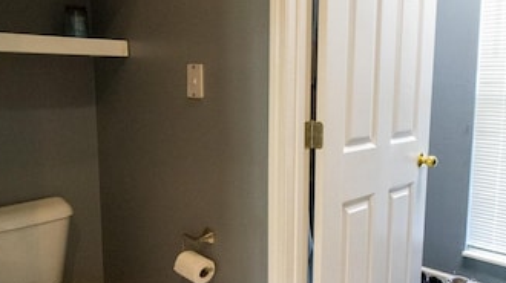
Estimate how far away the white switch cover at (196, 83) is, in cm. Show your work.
Opposite edges: (195, 63), (195, 99)
True size ≈ 12.9 cm
Apparent size = 99 - 63 = 36 px
Focal length ≈ 470 px
Depth = focal length * true size / apparent size = 470 * 12.9 / 36 = 168.4 cm
